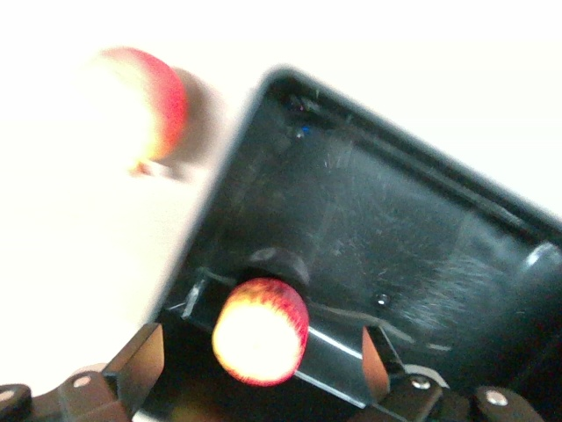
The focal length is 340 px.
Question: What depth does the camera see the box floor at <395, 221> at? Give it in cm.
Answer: 27.9 cm.

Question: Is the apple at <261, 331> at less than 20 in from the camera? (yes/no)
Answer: Yes.

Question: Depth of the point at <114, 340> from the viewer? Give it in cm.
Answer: 34.2 cm.

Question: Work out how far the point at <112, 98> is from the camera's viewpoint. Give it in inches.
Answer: 8.0 in.

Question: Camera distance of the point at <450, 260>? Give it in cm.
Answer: 28.5 cm.

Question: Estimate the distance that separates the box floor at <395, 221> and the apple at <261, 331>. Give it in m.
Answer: 0.138 m.

